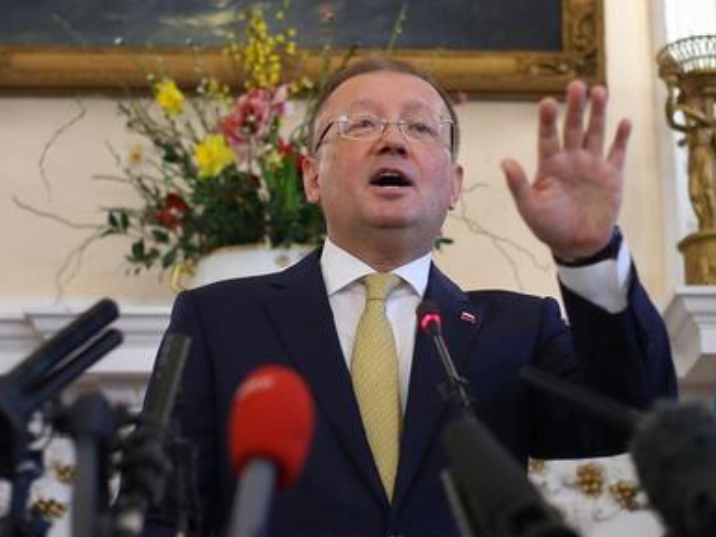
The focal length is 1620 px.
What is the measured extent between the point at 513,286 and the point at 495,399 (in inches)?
84.2

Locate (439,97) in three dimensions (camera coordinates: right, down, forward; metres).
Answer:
(0.14, -0.30, 2.87)

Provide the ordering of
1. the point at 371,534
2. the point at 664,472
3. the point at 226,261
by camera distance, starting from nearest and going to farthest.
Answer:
the point at 664,472, the point at 371,534, the point at 226,261

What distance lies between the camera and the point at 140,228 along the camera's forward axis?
465 cm

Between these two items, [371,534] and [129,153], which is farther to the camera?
[129,153]

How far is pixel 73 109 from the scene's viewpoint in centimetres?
484

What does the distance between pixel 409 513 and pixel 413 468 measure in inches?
2.6

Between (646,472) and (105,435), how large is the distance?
0.57 metres

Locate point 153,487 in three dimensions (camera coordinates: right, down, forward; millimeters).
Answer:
(-215, 230, 1705)

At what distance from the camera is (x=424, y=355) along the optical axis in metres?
2.56

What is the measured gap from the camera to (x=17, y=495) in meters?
1.79

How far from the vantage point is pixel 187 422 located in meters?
2.57

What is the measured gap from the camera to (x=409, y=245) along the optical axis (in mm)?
2753

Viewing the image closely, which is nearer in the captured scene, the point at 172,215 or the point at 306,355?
the point at 306,355

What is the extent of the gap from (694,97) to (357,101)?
191 cm

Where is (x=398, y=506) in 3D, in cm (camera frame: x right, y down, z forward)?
(6, 35, 242)

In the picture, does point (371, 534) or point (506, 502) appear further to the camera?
point (371, 534)

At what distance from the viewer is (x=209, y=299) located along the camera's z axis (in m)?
2.74

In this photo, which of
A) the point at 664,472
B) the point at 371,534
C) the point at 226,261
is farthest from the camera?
the point at 226,261

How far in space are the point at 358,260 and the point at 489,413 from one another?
0.38m

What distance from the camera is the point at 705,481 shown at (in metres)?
1.44

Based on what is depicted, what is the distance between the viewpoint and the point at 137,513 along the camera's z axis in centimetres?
165

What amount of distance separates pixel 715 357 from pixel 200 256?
1366 millimetres
